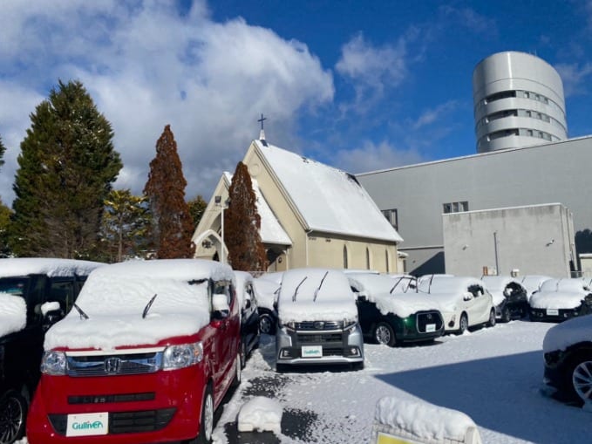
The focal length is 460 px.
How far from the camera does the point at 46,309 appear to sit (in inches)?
238

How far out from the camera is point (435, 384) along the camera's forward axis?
774 cm

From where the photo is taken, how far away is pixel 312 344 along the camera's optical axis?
28.3 feet

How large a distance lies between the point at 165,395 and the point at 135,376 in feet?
1.17

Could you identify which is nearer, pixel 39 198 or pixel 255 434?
pixel 255 434

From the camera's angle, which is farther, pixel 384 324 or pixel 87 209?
pixel 87 209

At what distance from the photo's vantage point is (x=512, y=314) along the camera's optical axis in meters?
17.8

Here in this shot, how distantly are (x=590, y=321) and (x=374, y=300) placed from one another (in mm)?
5915

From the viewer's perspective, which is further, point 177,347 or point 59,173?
point 59,173

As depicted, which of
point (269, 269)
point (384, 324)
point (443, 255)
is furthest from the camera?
point (443, 255)

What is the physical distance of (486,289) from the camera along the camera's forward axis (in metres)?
15.6

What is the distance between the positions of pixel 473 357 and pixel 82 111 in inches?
1010

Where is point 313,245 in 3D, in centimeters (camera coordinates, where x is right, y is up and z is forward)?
(110, -149, 2895)

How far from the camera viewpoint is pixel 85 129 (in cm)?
2671

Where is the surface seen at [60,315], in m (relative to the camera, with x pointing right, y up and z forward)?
(-3.39, -1.34, 6.60)

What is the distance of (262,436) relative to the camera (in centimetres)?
559

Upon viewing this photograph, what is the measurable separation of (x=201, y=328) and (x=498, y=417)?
3988 mm

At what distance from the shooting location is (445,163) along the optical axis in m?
44.8

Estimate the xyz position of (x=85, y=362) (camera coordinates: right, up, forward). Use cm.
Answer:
(-212, -142, 462)

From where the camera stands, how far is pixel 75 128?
86.8 ft

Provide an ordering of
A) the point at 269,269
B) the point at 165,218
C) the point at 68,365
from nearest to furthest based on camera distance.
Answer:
the point at 68,365 < the point at 165,218 < the point at 269,269

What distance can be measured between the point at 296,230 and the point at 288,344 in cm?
2021

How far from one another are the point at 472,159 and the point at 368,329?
3655cm
